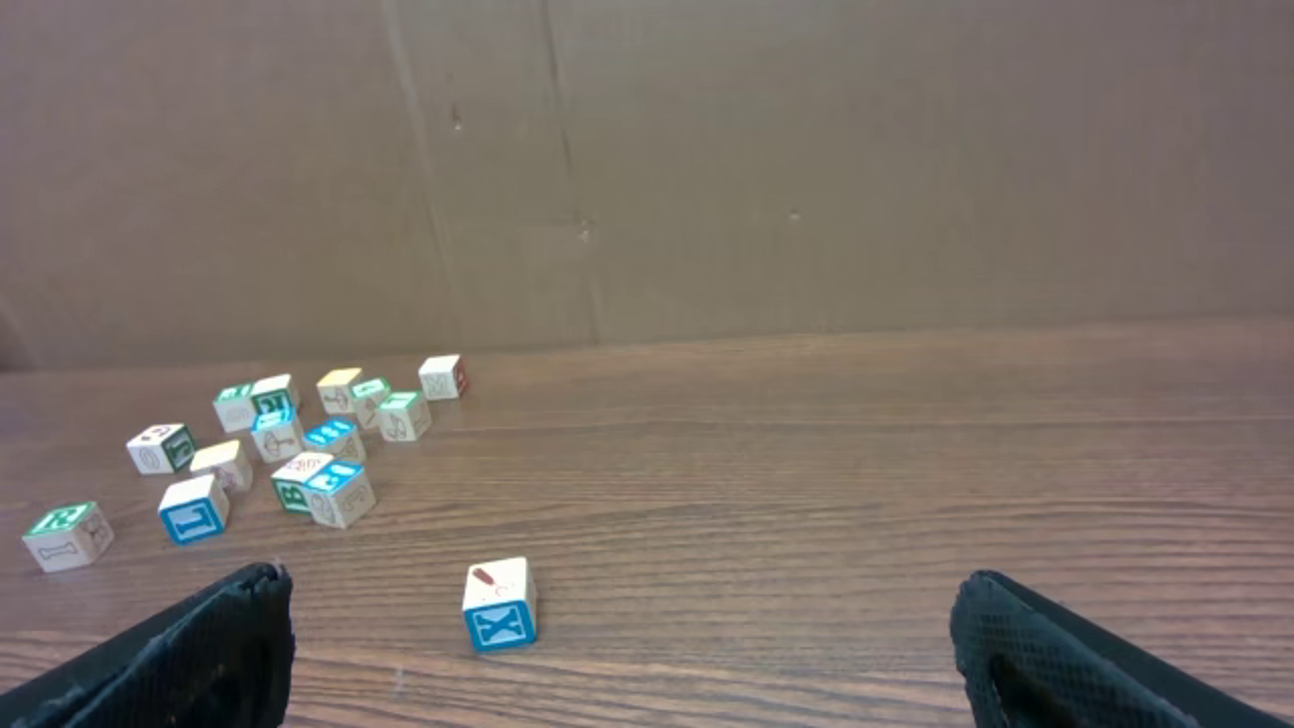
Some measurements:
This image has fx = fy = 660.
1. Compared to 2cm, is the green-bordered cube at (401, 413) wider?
yes
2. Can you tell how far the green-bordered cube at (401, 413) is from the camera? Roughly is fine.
52cm
